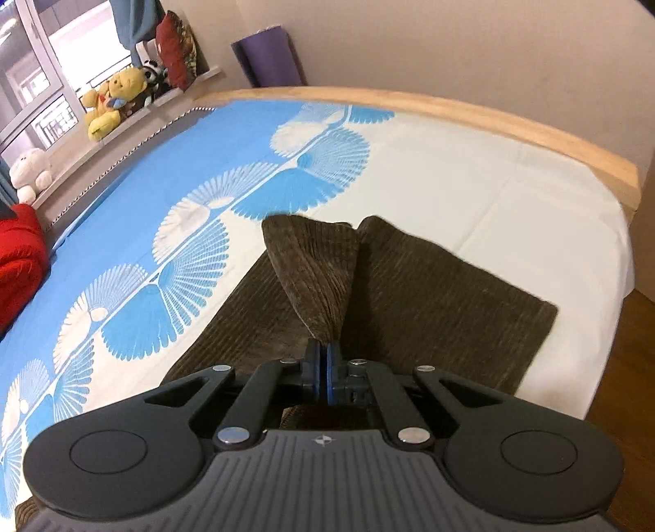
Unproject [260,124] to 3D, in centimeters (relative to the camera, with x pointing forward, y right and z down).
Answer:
(77.1, -18.6, -43.2)

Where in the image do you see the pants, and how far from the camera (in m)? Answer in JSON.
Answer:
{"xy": [430, 295], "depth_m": 0.310}

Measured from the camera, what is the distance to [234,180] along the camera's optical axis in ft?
2.029

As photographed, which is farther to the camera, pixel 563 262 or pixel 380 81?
pixel 380 81

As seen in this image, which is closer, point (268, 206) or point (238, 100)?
point (268, 206)

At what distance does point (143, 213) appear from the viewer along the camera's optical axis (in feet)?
2.229

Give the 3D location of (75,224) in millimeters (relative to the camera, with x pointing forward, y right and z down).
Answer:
(848, -938, -200)

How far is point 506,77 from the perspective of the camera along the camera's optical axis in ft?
2.162

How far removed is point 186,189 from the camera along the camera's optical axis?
2.204ft

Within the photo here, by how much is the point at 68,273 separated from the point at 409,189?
91.3 cm

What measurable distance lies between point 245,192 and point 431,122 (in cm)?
38.8

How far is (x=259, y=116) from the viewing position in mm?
811

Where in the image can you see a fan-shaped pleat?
(315, 266)

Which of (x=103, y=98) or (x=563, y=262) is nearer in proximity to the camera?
(x=563, y=262)

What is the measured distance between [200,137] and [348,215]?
2.455 feet

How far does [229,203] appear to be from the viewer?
563 millimetres

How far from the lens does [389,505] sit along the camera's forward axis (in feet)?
0.129

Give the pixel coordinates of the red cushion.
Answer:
(18,254)

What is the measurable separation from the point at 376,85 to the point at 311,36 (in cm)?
38.5

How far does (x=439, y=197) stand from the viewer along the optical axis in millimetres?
410
